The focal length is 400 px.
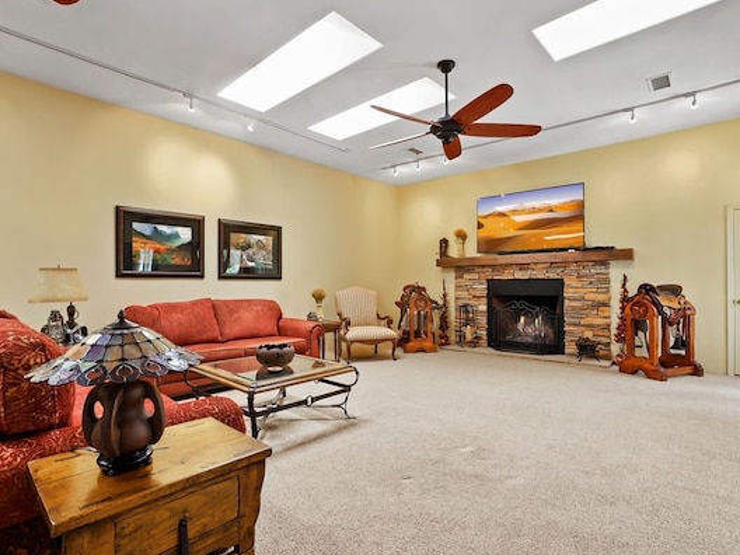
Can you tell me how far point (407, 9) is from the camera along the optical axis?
9.61 feet

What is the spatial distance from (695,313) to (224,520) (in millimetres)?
5915

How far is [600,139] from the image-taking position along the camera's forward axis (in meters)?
5.58

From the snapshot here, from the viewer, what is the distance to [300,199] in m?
6.22

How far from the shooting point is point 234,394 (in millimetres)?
4076

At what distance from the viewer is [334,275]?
671 centimetres

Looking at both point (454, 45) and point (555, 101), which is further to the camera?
point (555, 101)

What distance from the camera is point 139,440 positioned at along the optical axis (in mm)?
1098

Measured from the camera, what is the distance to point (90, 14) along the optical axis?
9.49 feet

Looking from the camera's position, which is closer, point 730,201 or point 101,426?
point 101,426

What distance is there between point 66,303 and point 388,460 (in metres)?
3.67

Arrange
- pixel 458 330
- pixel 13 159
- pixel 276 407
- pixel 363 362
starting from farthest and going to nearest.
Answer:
pixel 458 330, pixel 363 362, pixel 13 159, pixel 276 407

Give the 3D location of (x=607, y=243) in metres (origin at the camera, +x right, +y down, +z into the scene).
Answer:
(3.34, -0.48, 5.80)

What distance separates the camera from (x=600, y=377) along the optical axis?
15.6 ft

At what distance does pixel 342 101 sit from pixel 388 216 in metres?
3.63

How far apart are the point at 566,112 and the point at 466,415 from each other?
3601mm

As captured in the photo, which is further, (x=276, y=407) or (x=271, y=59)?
(x=271, y=59)

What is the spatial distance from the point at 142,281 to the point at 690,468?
506cm

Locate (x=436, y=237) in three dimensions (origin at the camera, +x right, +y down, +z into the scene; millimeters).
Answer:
(1211, -726, 7462)

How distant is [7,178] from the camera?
3.63 metres

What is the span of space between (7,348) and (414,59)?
11.5 feet

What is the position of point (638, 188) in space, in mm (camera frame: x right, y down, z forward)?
(3591, -1187, 5545)

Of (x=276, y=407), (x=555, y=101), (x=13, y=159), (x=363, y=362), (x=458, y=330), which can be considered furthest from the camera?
(x=458, y=330)
